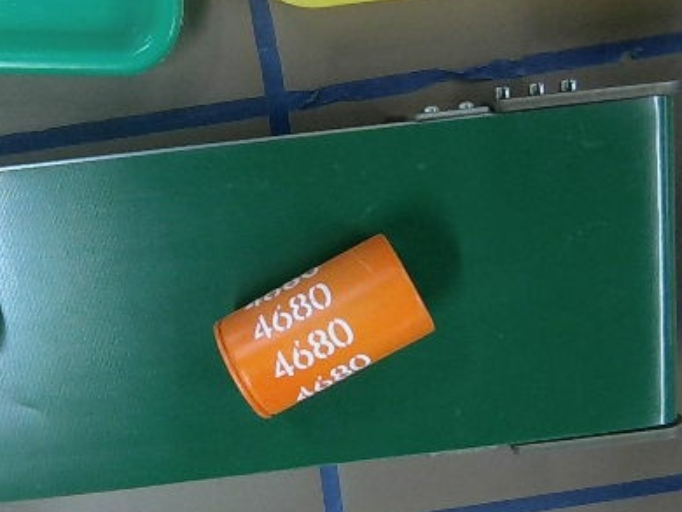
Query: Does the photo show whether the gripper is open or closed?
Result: No, the gripper isn't visible.
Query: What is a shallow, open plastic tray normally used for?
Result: It is normally used for holding or carrying small items.
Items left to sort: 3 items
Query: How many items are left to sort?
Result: 3 items
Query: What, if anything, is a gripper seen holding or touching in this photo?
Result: No gripper is visible, so none is seen holding or touching anything.
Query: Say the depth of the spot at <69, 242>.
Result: 34.3 cm
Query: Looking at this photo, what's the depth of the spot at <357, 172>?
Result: 34.6 cm
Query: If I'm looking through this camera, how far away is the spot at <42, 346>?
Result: 35.1 cm
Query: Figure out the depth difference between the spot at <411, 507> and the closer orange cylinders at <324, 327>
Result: 12.6 cm
